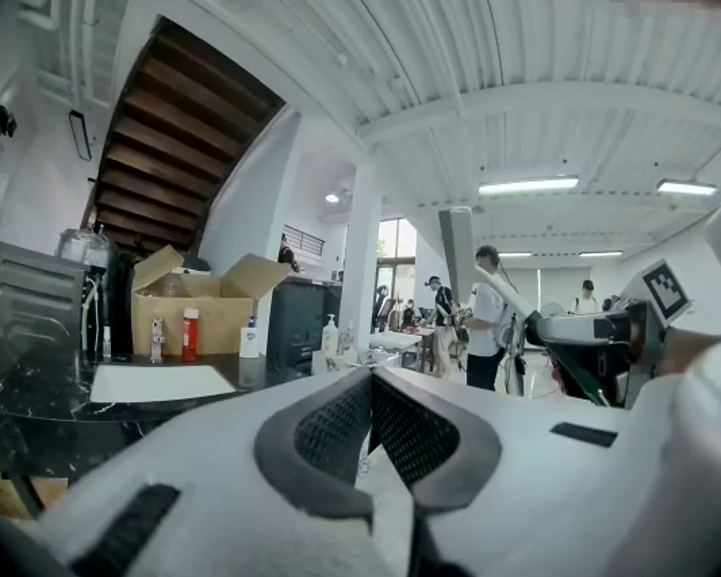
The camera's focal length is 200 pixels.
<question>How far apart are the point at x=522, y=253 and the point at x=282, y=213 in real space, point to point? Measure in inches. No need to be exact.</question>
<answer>It comes to 199 in.</answer>
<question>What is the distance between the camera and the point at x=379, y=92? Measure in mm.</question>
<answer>Its depth is about 1298 mm.</answer>
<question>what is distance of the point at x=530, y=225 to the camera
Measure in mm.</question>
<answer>It's 3305 mm away.</answer>
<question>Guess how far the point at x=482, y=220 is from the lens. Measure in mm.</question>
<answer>I'd estimate 3486 mm.</answer>
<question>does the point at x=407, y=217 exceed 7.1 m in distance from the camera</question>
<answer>Nope.</answer>
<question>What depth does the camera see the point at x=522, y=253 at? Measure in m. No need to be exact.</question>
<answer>Close to 3.93 m.</answer>
